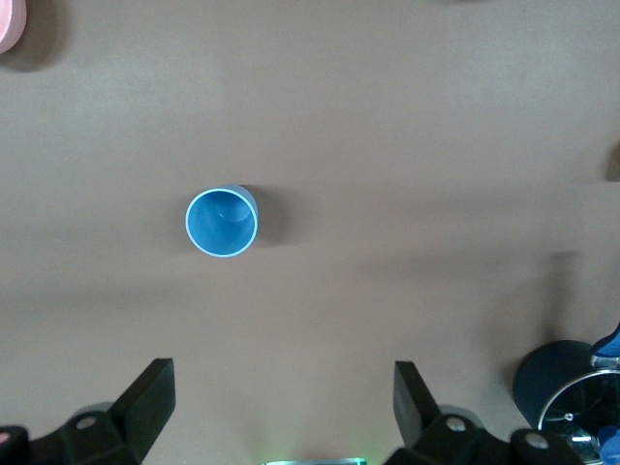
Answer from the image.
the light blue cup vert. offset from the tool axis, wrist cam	4.7 cm up
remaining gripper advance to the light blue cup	34.6 cm
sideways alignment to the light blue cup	10.5 cm left
